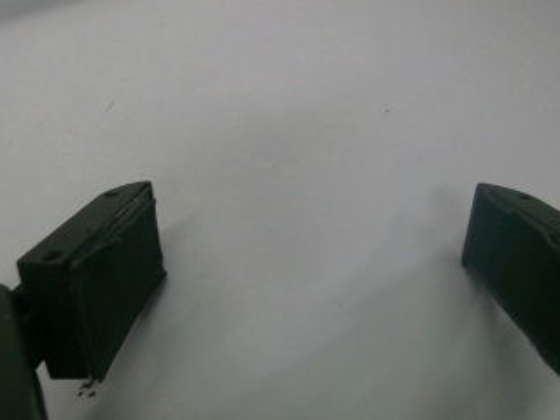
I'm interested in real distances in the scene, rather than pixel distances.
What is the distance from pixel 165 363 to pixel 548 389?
0.303ft

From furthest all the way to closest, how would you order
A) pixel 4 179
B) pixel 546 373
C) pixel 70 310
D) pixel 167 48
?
pixel 167 48, pixel 4 179, pixel 546 373, pixel 70 310

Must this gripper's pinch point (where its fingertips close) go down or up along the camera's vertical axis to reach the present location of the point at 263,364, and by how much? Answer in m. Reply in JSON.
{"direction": "down", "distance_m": 0.035}

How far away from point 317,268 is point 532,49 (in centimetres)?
13.0

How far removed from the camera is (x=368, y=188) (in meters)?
0.116

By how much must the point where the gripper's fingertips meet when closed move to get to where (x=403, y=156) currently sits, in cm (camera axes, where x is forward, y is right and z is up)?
(1.1, 2.7, 1.9)

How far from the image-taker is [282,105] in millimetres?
132

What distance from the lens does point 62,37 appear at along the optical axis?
14.7 cm

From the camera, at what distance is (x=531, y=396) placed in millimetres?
88

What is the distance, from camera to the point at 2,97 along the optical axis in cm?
13.2

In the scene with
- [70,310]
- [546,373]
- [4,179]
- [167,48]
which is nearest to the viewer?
[70,310]

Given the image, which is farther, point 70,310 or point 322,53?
point 322,53

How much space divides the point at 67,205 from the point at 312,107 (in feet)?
0.273

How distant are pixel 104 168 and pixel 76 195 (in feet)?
0.037

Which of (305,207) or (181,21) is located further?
(181,21)

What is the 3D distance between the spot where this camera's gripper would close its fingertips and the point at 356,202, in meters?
0.011

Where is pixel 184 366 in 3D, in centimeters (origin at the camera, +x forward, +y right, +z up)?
(9.1, -2.3, -3.8)

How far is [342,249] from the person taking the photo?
0.348ft

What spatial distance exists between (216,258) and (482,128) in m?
0.099

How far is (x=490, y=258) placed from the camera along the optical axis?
0.084m

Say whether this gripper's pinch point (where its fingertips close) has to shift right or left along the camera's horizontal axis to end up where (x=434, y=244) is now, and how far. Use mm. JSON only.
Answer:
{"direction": "right", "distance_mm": 32}

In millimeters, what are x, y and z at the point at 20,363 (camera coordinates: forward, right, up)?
(50, -34, -20)

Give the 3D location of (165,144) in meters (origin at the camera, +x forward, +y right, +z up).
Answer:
(0.123, -0.037, 0.021)

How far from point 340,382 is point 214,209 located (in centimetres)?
5.8

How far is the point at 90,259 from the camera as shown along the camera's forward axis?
0.066m

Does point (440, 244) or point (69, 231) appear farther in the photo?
point (440, 244)

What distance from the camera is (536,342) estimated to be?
0.233 ft
